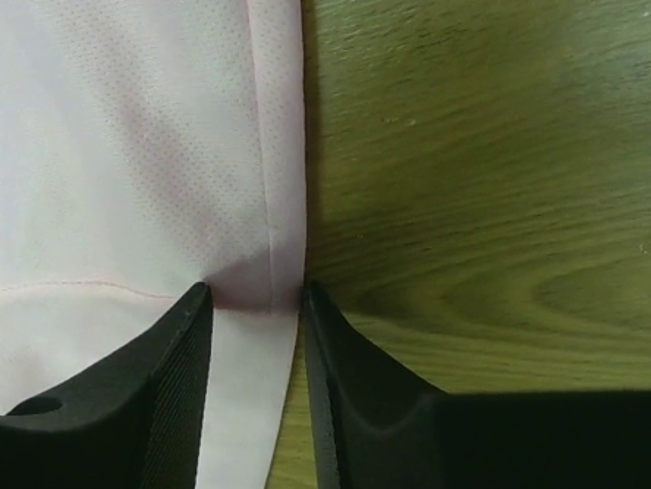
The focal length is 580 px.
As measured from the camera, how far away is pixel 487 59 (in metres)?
0.109

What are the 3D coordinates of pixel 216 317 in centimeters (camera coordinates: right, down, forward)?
(-3.2, 2.1, 16.7)

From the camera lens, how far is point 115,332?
0.184 m

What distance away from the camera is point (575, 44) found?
0.103m

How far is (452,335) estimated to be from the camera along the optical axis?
146mm

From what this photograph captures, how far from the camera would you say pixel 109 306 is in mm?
178

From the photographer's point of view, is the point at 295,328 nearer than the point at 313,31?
No

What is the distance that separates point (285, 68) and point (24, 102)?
76mm

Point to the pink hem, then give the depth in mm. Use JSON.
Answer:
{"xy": [267, 218], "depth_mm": 141}

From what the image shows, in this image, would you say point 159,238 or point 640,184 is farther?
point 159,238

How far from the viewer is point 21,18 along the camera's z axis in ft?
0.431

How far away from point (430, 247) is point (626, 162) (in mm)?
43

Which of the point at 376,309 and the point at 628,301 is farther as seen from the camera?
the point at 376,309

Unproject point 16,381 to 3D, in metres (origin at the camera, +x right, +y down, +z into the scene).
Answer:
(-0.116, 0.052, 0.209)

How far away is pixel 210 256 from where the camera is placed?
0.153m

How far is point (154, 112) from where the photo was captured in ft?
0.442

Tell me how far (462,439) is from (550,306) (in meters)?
0.109

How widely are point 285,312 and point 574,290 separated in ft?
0.233
